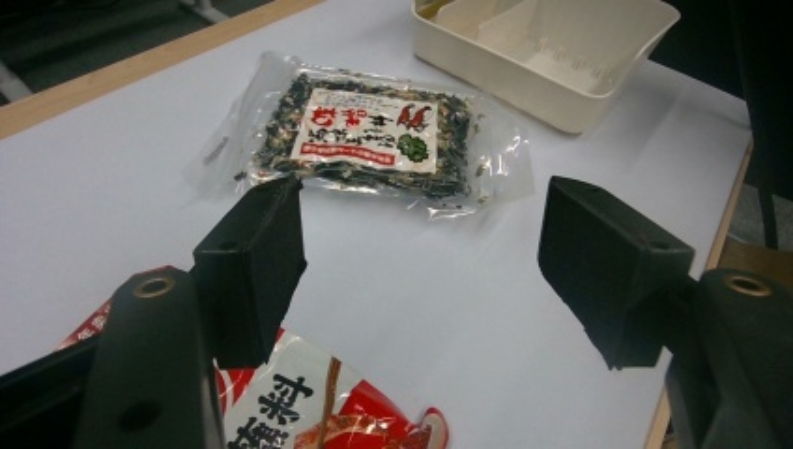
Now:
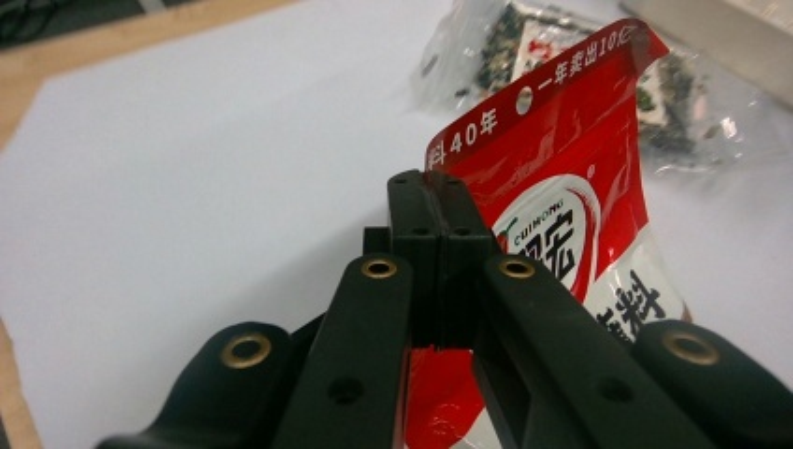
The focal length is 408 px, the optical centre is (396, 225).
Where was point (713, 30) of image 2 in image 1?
[484, 73]
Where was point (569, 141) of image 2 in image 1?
hidden
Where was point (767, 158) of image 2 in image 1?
[537, 182]
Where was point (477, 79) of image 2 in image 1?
[258, 157]
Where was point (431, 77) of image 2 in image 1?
[215, 163]
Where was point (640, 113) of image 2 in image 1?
[412, 165]
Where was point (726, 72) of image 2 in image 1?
[505, 106]
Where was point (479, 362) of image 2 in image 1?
on the gripper
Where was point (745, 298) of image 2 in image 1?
[507, 325]
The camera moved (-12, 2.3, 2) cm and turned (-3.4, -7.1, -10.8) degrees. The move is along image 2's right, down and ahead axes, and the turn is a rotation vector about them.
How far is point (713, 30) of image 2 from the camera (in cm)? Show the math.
Same point in image 1: (484, 73)
Lens distortion: small
Corrected for the turn = (484, 73) rotated by (3.4, 7.1, 10.8) degrees = (573, 64)
Disparity in x = 573 - 713 = -140 px
Pixels from centre = 573 - 396 = 177 px
Depth = (focal length · move right - pixels from centre · move ahead) / disparity = (408 · (-12) - 177 · 2) / (-140) = (-4896 - 354) / (-140) = -5250 / (-140) = 37.5 cm
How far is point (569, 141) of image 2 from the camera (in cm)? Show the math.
Same point in image 1: hidden, so can't triangulate
Depth by eye ≈ 15.2 cm
